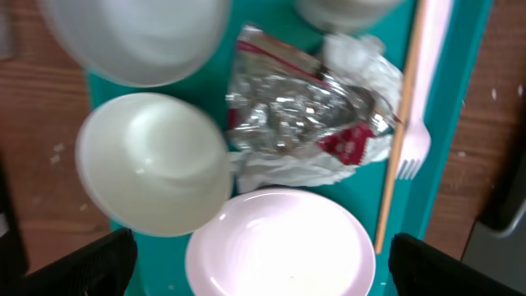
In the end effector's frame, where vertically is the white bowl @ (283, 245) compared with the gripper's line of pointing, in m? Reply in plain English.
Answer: Go 0.139 meters down.
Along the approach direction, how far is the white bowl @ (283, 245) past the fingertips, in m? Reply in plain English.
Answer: Approximately 0.133 meters.
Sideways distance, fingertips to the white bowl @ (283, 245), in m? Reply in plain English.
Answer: Just about 0.021 meters to the right.
